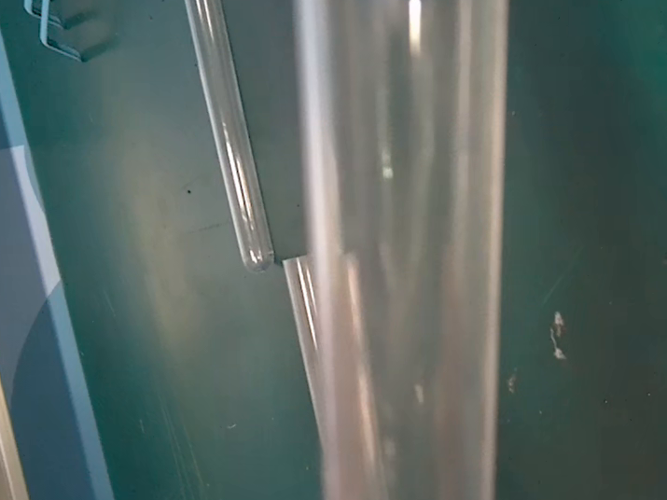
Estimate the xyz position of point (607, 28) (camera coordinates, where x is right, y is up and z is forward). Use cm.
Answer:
(6.3, 4.7, 13.6)

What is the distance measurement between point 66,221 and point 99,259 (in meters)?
0.069

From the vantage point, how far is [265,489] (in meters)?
0.325

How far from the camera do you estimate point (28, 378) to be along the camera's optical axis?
552 millimetres

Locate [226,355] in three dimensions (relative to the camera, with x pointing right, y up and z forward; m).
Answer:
(-0.052, -0.050, 0.330)

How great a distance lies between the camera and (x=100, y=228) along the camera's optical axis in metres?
0.454

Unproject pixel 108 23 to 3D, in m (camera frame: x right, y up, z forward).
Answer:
(-0.127, 0.122, 0.376)

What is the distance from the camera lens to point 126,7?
350 millimetres

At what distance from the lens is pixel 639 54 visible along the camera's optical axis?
0.430 feet

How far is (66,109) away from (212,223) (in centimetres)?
21.3

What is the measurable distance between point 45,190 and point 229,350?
0.307 metres

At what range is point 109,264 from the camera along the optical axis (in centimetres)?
45.4

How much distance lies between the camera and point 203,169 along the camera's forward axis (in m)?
0.313

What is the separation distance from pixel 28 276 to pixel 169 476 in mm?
225

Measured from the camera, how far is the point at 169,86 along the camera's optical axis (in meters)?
0.326

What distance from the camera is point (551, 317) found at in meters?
0.164
